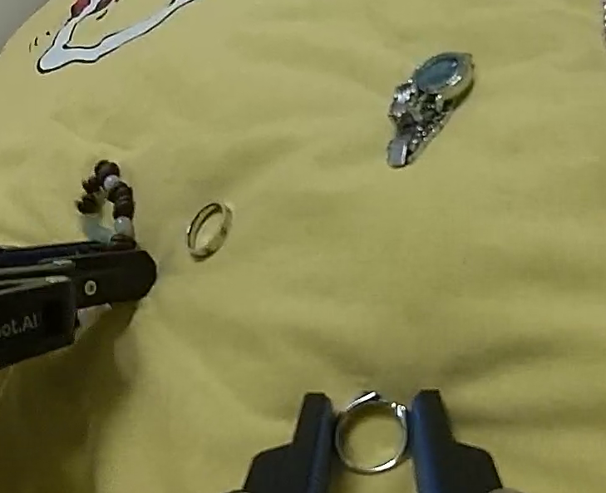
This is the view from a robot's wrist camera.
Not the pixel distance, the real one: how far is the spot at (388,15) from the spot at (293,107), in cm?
6.4 cm
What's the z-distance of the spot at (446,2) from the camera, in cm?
19.6 cm
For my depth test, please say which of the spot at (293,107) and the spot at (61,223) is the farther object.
the spot at (61,223)
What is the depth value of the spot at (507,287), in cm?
11.1 cm
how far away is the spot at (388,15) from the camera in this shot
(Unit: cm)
20.5 cm
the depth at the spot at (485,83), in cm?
15.6 cm
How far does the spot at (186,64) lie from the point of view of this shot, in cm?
25.7 cm
